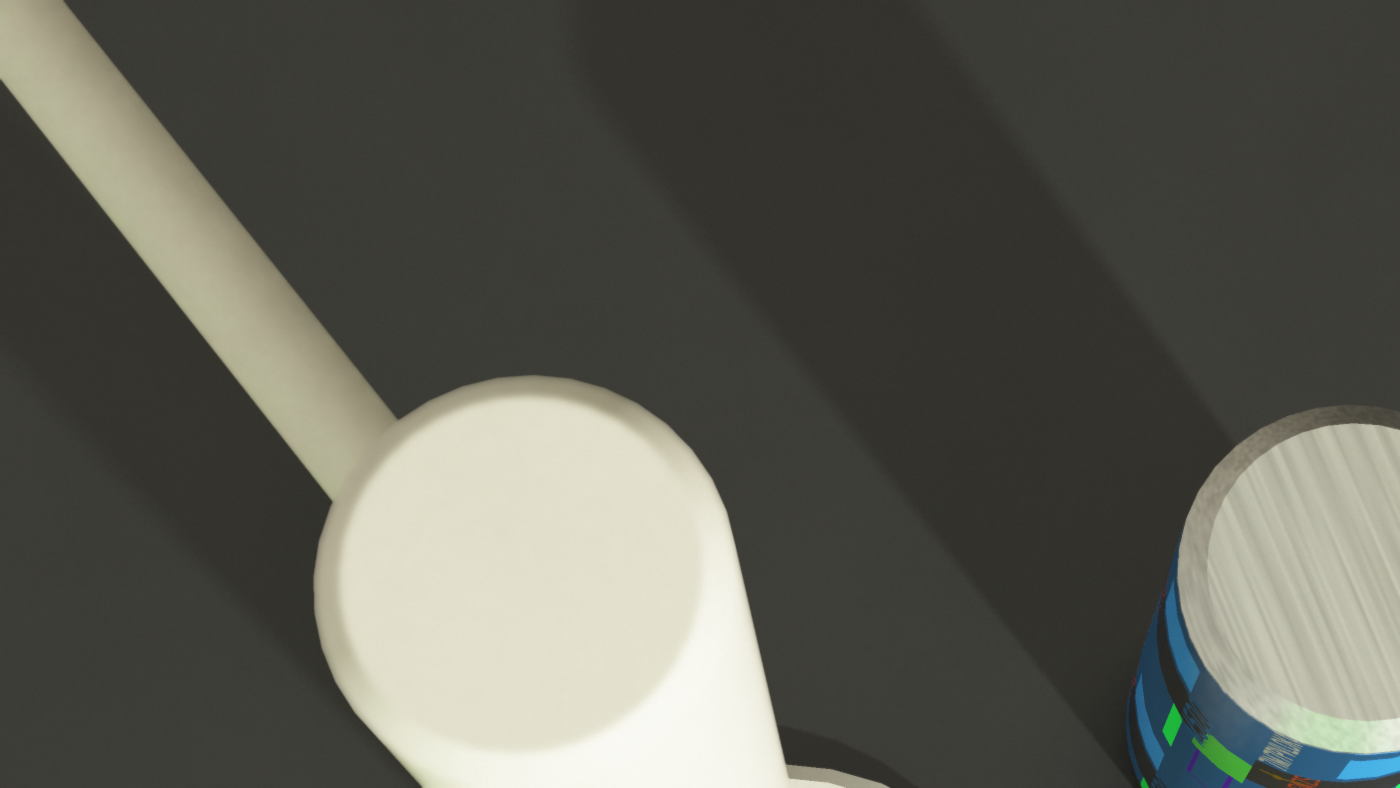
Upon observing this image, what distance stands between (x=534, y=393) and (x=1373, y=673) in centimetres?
29.0

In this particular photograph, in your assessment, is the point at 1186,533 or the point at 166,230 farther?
the point at 1186,533

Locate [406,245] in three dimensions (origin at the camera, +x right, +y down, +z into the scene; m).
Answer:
(-0.058, -0.029, 0.650)

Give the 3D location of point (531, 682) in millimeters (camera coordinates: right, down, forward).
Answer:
(-11, 18, 209)

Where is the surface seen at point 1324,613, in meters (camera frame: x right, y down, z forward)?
(0.092, 0.032, 0.483)

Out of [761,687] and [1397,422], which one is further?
[1397,422]

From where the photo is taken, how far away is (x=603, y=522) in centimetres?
21.2

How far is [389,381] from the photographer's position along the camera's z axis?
643 millimetres

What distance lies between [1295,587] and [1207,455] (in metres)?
0.14

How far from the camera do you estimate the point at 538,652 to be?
0.21 metres

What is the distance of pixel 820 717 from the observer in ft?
2.03

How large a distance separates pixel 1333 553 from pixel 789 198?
0.622 ft

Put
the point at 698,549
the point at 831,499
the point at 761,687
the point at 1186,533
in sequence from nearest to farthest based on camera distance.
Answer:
the point at 698,549 → the point at 761,687 → the point at 1186,533 → the point at 831,499

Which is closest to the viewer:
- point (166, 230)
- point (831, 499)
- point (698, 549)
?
point (698, 549)

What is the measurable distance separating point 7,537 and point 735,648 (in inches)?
17.44

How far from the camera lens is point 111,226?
0.66 m

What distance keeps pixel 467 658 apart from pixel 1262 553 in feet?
0.96

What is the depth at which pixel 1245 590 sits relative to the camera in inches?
19.09

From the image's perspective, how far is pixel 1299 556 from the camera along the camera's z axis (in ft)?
1.59

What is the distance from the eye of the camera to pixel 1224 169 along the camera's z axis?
2.113 feet

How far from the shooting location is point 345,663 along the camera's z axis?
21.2 cm

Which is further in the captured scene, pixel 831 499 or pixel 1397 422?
pixel 831 499

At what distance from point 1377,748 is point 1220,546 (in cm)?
3.7
